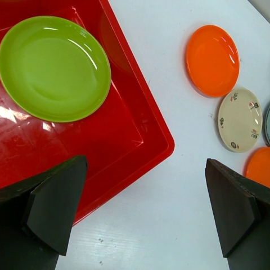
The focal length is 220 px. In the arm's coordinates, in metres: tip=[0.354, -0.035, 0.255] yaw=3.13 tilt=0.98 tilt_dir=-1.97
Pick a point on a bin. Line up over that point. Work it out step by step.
Bin: at (114, 140)
Spot straight below the gripper: (77, 146)
Offset right in the picture ≈ 0.063 m
Offset up in the picture ≈ 0.009 m
Picture right, in the arm's axes = (cos(yaw), sin(yaw)) = (cos(3.13), sin(3.13)) = (-1.000, 0.012)
Picture up, in the arm's axes = (-sin(yaw), cos(yaw)) = (-0.012, -1.000)
Move = offset right × picture right + offset up × picture up = 0.063 × (-1.000, 0.012) + 0.009 × (-0.012, -1.000) = (-0.063, -0.008) m
Goal = tip + move = (0.354, -0.035) + (-0.063, -0.008) = (0.291, -0.043) m
Distance to move = √((-0.063)² + (-0.008)²) = 0.064 m
Lined up before the move (within 0.02 m)? 0.064 ≥ 0.02, so no
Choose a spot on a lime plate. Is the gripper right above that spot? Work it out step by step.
Lime plate: at (54, 67)
Spot straight below the gripper: (77, 146)
Offset right in the picture ≈ -0.036 m
Offset up in the picture ≈ 0.117 m
Picture right, in the arm's axes = (cos(yaw), sin(yaw)) = (cos(3.13), sin(3.13)) = (-1.000, 0.012)
Picture up, in the arm's axes = (-sin(yaw), cos(yaw)) = (-0.012, -1.000)
Move = offset right × picture right + offset up × picture up = -0.036 × (-1.000, 0.012) + 0.117 × (-0.012, -1.000) = (0.035, -0.117) m
Goal = tip + move = (0.354, -0.035) + (0.035, -0.117) = (0.389, -0.152) m
Distance to move = √(0.035² + (-0.117)²) = 0.122 m
Lined up (within 0.02 m)? 0.122 ≥ 0.02, so no
